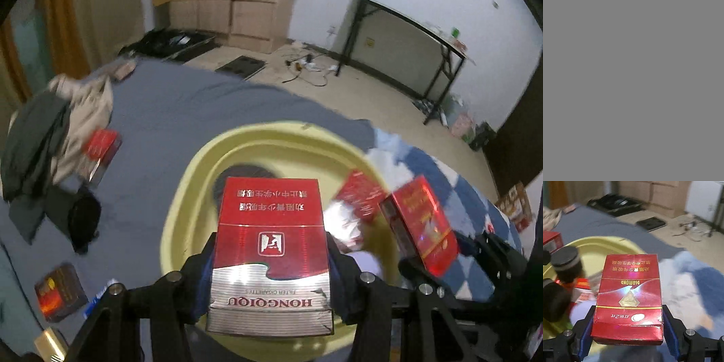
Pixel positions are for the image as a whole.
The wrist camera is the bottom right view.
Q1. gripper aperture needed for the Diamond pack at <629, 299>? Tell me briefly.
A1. 0.052 meters

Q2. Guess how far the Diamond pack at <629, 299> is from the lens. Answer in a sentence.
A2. The camera is 0.104 meters from the Diamond pack at <629, 299>.

